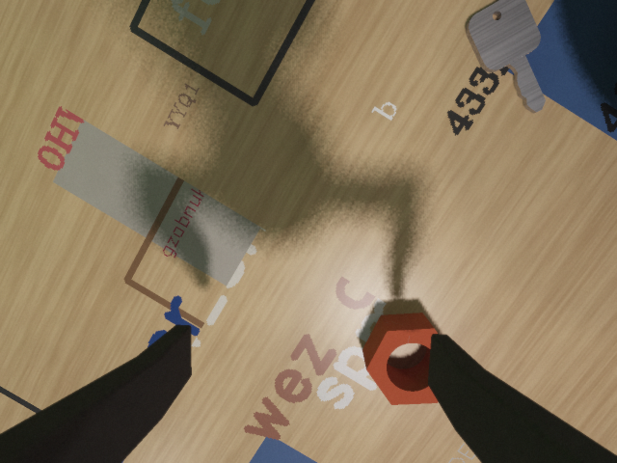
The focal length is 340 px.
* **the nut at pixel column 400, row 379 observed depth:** 0.176 m
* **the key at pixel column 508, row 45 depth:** 0.158 m
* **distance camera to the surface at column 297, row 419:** 0.194 m
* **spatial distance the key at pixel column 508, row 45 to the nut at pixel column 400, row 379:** 0.170 m
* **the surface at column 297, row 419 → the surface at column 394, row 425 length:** 0.055 m
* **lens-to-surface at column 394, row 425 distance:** 0.192 m
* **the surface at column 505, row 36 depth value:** 0.158 m
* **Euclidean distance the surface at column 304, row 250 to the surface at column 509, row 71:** 0.132 m
